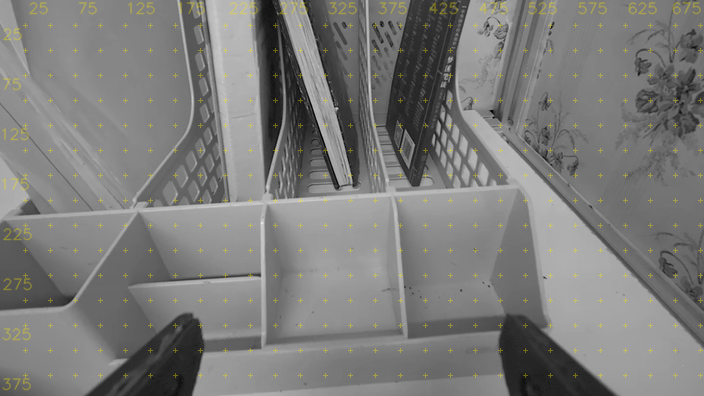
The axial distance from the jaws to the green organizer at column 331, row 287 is 9.2 cm.
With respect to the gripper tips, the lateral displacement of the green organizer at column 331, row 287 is 0.9 cm left.
